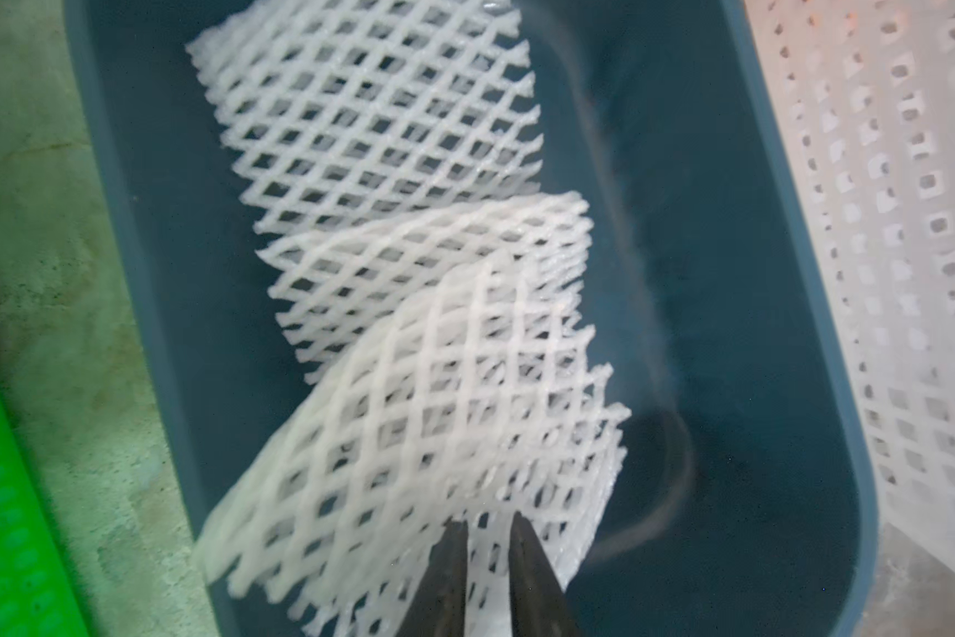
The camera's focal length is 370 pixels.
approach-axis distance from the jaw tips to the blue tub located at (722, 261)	49 mm
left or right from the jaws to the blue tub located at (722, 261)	right
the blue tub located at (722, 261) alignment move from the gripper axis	72 mm to the right; 50 mm up
